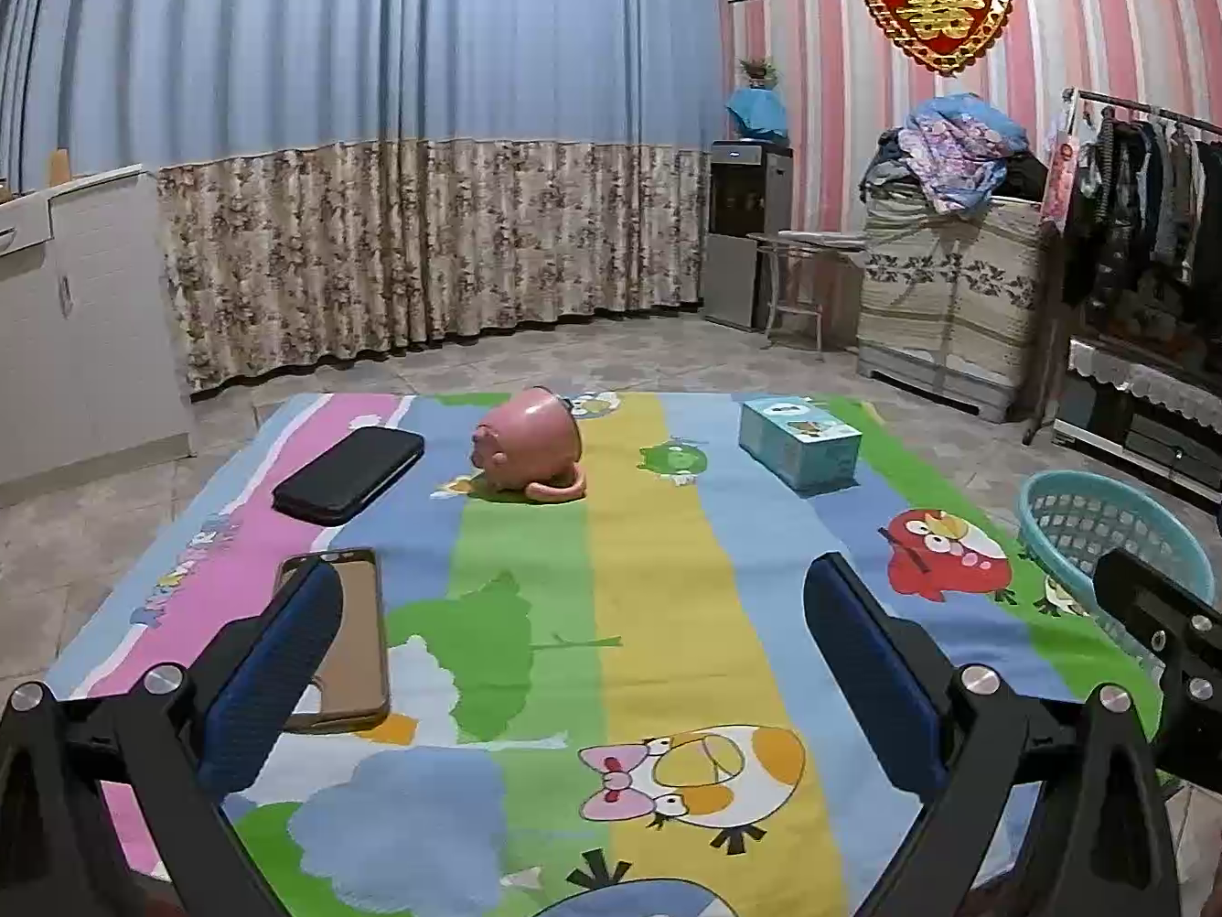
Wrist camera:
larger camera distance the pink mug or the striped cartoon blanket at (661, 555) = The pink mug
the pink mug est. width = 3.6 inches
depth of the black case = 18.4 inches
